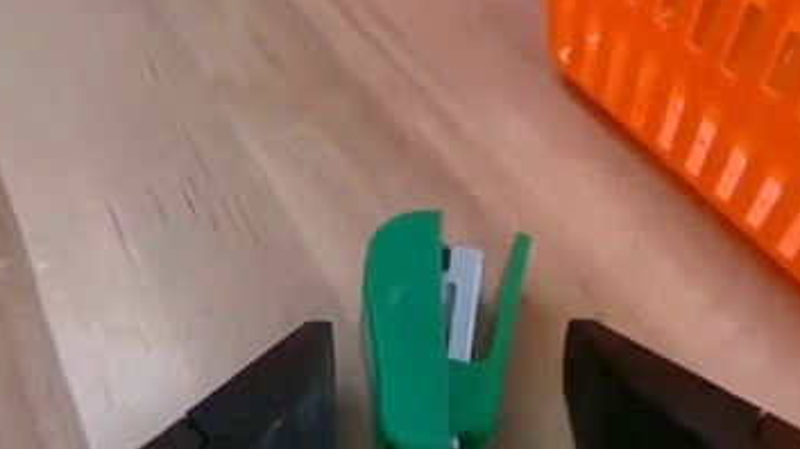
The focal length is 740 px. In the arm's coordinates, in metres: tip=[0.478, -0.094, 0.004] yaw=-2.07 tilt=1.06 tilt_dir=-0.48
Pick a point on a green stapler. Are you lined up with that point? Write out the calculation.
Green stapler: at (431, 348)
Going straight down, the gripper lands at: (459, 347)
Error right in the picture ≈ -0.004 m
Error up in the picture ≈ -0.005 m
Picture right, in the arm's axes = (cos(yaw), sin(yaw)) = (cos(-2.07), sin(-2.07)) = (-0.479, -0.878)
Picture up, in the arm's axes = (-sin(yaw), cos(yaw)) = (0.878, -0.479)
Move = error right × picture right + error up × picture up = -0.004 × (-0.479, -0.878) + (-0.005) × (0.878, -0.479) = (-0.002, 0.006) m
Target = tip + move = (0.478, -0.094) + (-0.002, 0.006) = (0.476, -0.088) m
Distance to move = √((-0.002)² + 0.006²) = 0.006 m
Lined up (within 0.02 m)? 0.006 < 0.02, so yes
